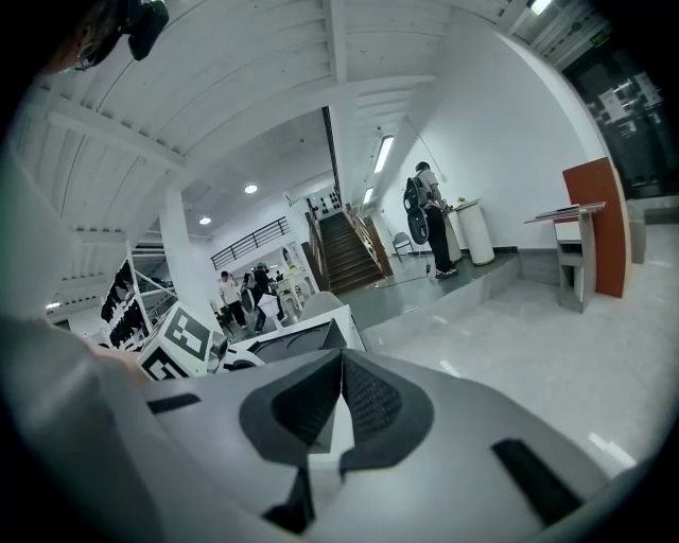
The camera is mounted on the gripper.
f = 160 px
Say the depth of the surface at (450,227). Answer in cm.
218.6 centimeters.
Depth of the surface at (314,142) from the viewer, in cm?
541.1 centimeters.
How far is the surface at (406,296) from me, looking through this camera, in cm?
186.5 centimeters.
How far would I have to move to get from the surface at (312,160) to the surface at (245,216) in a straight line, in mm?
4152 millimeters.
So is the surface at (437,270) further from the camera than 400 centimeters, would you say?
No.
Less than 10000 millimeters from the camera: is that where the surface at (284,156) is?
Yes.
